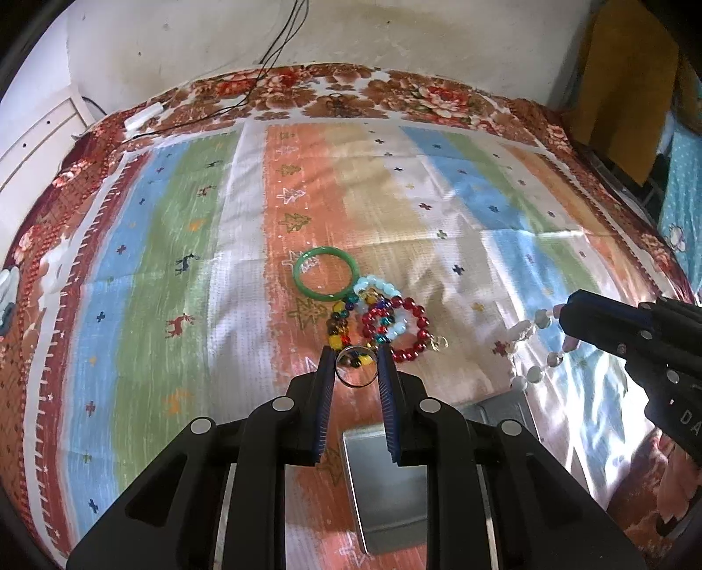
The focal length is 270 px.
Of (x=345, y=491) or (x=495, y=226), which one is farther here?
(x=495, y=226)

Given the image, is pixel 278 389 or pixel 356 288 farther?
pixel 356 288

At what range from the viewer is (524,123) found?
748 millimetres

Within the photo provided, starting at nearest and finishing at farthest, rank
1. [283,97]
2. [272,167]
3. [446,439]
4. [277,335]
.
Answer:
[446,439], [277,335], [272,167], [283,97]

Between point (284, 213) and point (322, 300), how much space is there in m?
0.149

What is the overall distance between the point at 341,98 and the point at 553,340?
76.6 cm

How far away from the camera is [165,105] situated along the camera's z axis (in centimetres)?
55.2

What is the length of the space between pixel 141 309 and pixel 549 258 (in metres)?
0.588

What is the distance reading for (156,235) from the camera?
0.303m

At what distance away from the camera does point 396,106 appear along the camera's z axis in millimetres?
656

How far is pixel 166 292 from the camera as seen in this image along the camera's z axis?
25.5 cm

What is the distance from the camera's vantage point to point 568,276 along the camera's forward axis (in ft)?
1.140

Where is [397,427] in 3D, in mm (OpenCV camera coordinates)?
(12, 41, 72)

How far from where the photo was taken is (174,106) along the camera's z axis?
550 mm

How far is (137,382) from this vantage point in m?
0.193

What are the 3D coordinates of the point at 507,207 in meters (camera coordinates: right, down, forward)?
(0.281, -0.153, 0.427)

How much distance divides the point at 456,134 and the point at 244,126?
21.47 inches

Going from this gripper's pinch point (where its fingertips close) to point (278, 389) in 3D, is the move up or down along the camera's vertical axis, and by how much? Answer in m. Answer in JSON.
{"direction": "down", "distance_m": 0.053}

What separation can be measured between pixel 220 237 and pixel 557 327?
1.540 feet

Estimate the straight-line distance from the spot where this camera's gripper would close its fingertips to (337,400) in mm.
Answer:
111

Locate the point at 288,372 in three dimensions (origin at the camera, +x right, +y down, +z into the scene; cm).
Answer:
(-6.0, 7.4, 23.1)

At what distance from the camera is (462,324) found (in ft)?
0.915

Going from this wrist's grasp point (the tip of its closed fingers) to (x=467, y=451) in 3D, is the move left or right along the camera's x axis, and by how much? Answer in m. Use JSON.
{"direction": "right", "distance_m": 0.029}

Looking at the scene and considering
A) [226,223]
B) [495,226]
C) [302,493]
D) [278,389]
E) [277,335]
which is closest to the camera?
[302,493]

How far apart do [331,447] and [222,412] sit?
0.324 ft

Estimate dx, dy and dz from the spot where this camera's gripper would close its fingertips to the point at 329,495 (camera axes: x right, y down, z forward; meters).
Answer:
(-0.021, 0.132, 0.041)

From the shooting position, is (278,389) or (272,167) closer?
(278,389)
